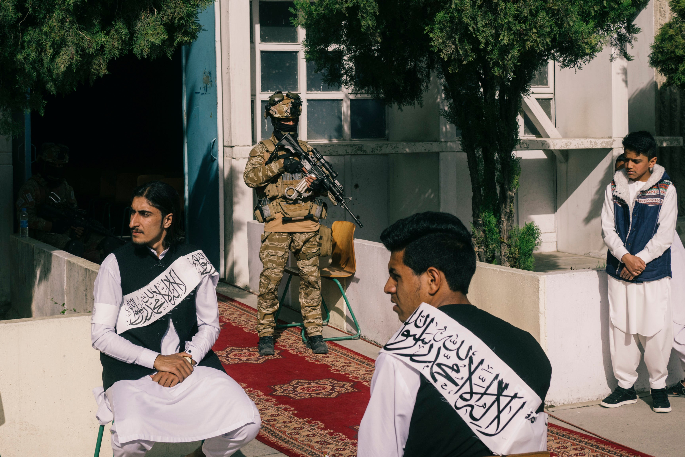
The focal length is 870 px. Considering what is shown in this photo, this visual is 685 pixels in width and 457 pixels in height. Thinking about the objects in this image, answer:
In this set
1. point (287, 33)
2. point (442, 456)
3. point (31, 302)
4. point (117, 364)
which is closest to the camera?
point (442, 456)

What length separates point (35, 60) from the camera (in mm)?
6014

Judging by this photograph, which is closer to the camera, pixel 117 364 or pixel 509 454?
pixel 509 454

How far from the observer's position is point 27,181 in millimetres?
9322

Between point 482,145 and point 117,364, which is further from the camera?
point 482,145

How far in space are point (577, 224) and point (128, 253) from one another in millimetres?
10085

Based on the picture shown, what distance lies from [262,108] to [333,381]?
18.6 feet

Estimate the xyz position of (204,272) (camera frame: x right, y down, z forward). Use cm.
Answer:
(-70, 23, 443)

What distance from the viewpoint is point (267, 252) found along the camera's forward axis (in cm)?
745

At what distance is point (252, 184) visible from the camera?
7375mm

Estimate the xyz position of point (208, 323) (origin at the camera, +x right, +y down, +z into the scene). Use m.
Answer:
(-0.69, 0.48, 4.46)

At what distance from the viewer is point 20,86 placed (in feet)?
20.5

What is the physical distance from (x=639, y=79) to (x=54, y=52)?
9.91 m

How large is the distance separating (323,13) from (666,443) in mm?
4327

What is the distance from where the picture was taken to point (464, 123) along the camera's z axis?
835 centimetres

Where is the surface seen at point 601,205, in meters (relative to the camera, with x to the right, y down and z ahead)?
(3.77, -0.34, 12.81)

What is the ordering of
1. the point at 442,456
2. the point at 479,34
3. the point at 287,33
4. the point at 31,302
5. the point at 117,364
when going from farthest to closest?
the point at 287,33, the point at 31,302, the point at 479,34, the point at 117,364, the point at 442,456

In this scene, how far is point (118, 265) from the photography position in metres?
4.30

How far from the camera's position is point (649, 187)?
601 cm

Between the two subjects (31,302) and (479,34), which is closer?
(479,34)

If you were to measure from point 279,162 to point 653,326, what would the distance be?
3.17m

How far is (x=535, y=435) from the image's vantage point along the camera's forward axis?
8.02ft

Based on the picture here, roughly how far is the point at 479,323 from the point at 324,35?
581 cm
